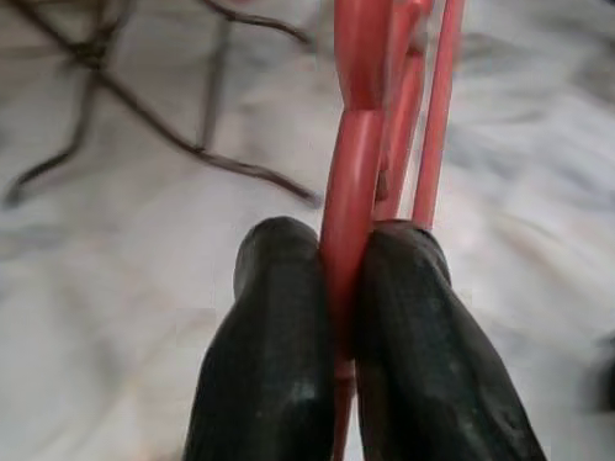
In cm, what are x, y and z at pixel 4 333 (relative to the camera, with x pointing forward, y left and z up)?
(84.3, 51.1, -17.4)

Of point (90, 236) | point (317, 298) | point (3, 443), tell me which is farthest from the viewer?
point (90, 236)

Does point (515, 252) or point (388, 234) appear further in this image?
point (515, 252)

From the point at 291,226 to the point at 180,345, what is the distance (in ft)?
2.548

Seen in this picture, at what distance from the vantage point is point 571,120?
1001 mm

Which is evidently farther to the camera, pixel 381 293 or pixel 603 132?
pixel 603 132

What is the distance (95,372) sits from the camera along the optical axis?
805 millimetres

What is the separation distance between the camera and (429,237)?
0.086m

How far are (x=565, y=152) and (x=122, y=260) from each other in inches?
33.48

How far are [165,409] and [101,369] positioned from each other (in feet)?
0.422

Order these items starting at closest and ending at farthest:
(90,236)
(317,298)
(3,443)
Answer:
(317,298)
(3,443)
(90,236)

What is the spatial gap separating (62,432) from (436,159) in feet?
2.674

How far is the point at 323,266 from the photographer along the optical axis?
0.080 meters

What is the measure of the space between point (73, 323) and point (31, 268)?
0.482ft

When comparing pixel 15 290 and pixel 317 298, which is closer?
pixel 317 298

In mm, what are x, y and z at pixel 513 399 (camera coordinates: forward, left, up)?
(62, -25, -21)

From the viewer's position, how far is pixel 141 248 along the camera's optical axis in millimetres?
897

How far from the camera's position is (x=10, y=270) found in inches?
35.30

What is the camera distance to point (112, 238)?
91.2 centimetres

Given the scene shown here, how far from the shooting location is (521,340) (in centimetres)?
81.1

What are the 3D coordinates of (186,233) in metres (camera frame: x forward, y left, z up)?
(0.907, 0.218, -0.006)

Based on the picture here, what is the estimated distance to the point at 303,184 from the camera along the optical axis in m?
0.956

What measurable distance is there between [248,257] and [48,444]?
2.812 feet
